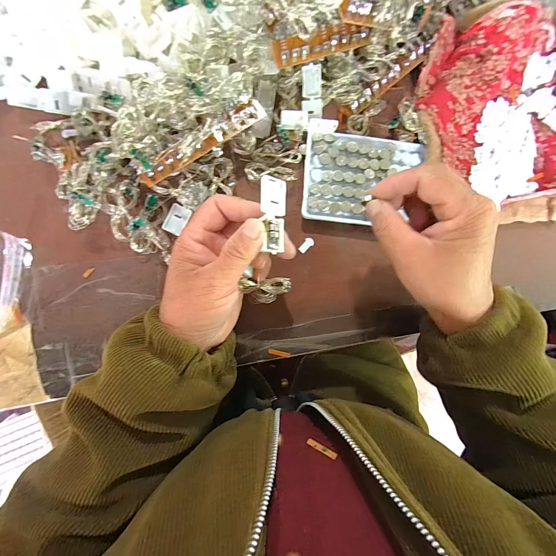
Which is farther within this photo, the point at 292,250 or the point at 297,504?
the point at 292,250

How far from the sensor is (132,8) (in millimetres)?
233

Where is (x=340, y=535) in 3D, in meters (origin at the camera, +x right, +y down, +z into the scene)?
(0.035, 0.142, 0.151)

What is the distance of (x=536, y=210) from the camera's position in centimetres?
29.7

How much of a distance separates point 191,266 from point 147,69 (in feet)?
0.67

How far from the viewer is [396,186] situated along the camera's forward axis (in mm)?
202

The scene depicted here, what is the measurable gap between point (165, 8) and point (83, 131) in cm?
12.7

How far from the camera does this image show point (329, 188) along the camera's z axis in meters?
0.27

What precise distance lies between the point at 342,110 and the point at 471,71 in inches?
5.34

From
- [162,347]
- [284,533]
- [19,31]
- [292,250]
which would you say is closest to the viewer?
[284,533]

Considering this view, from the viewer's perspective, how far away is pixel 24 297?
249 mm

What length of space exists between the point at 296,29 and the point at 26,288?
0.33 metres

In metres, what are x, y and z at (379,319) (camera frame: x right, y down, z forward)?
(0.104, 0.043, 0.278)

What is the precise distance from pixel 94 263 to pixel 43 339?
3.18 inches

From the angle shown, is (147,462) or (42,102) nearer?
(147,462)

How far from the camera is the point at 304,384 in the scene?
1.073 feet

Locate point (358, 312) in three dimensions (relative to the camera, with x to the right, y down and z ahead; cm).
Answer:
(8.2, 3.6, 28.0)

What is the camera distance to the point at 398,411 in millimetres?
324

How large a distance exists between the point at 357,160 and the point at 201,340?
0.23 metres

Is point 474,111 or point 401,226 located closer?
point 401,226

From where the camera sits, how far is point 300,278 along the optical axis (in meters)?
0.28

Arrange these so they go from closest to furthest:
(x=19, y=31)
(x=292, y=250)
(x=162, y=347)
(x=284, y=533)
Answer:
(x=284, y=533) → (x=162, y=347) → (x=292, y=250) → (x=19, y=31)

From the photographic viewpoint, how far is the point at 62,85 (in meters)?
0.25
